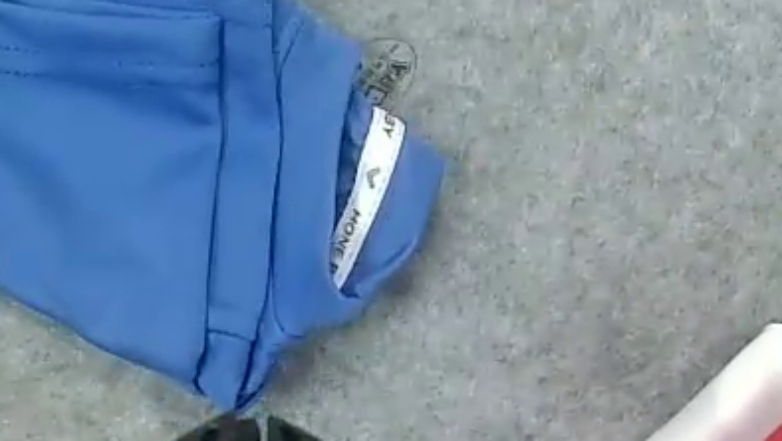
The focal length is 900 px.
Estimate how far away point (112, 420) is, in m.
0.268
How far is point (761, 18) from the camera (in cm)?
27.7
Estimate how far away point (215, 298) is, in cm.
25.0
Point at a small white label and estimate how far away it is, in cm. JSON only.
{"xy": [388, 132], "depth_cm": 25.4}
